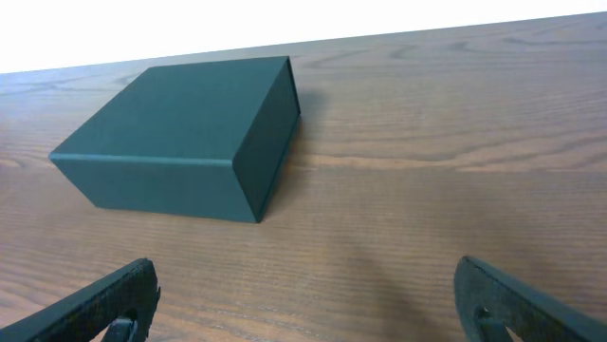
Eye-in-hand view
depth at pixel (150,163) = 0.26 metres
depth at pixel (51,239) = 0.33 metres
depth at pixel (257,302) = 0.24 metres
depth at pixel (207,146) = 0.26 metres
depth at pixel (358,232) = 0.27 metres
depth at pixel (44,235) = 0.34 metres
